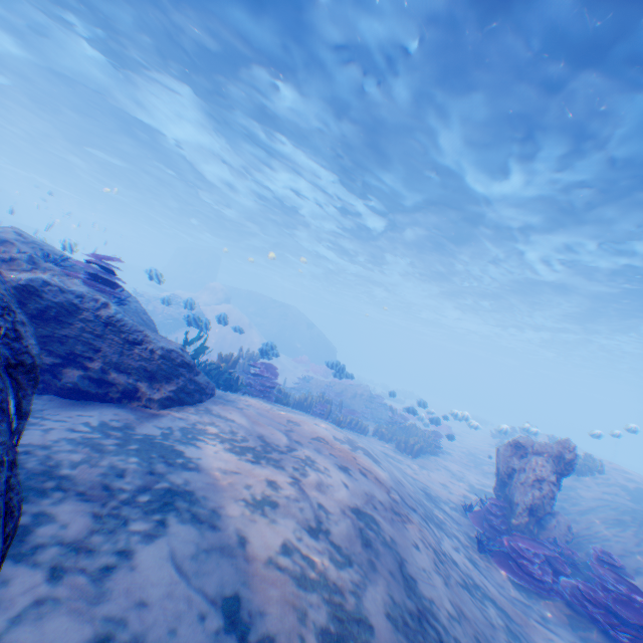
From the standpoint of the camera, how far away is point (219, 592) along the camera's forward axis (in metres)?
2.40

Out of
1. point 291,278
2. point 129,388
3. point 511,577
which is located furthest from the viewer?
point 291,278

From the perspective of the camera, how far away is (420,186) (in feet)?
54.6

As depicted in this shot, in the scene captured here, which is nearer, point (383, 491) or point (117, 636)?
point (117, 636)

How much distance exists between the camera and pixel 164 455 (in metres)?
3.83

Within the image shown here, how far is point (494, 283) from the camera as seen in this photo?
27.2 m

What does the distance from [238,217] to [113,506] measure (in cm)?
3214

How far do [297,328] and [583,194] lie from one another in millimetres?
26087

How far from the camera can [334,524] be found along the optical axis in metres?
3.77

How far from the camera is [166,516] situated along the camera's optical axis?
112 inches

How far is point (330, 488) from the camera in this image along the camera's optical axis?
452 cm

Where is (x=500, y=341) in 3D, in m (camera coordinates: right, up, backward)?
(29.20, -3.19, -52.34)

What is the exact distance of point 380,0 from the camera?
8695 millimetres

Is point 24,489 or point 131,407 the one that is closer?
point 24,489

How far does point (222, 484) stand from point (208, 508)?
46 cm

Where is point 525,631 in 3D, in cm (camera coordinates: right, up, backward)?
(321, -487, -505)

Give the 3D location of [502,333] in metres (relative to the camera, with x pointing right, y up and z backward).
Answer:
(25.79, -1.64, -45.72)

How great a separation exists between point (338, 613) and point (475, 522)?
24.3ft

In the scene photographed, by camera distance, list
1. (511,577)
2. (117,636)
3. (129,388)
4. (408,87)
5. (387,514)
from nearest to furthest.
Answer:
1. (117,636)
2. (387,514)
3. (129,388)
4. (511,577)
5. (408,87)

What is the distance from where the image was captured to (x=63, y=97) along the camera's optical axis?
768 inches

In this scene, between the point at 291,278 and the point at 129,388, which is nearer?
the point at 129,388

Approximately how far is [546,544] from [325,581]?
23.0 ft

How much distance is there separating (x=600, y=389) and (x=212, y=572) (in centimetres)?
9383
